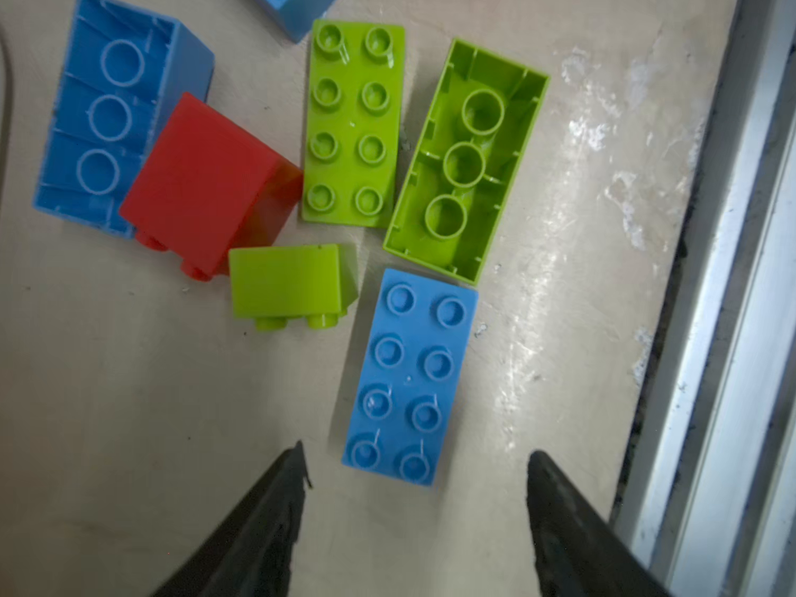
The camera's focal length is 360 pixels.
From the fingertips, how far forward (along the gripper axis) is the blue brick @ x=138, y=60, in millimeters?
67

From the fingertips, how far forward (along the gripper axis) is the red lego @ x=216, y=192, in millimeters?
38

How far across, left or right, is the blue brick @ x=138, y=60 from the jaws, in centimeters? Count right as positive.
-8.6

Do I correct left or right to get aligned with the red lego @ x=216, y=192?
left

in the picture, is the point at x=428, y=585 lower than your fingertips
yes

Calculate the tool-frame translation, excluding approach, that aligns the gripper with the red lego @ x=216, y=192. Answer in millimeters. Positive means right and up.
-55, 61

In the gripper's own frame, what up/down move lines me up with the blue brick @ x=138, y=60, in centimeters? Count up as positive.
9.3

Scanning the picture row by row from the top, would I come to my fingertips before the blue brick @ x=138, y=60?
no

